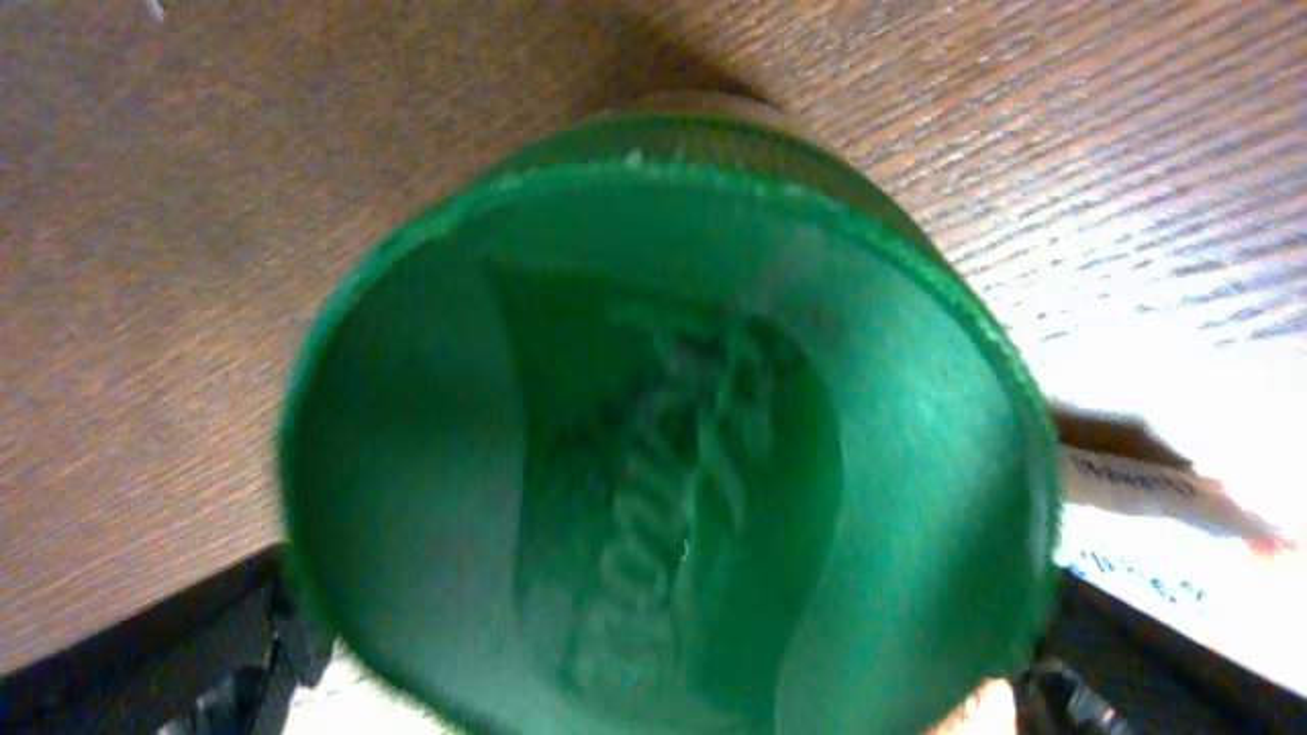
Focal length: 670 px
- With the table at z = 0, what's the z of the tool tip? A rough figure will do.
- 55 mm
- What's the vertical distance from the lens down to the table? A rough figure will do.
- 129 mm
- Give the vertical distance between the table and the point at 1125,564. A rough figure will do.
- 18 mm
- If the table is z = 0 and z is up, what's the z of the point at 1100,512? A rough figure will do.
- 17 mm
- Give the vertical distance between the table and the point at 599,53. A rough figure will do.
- 0 mm
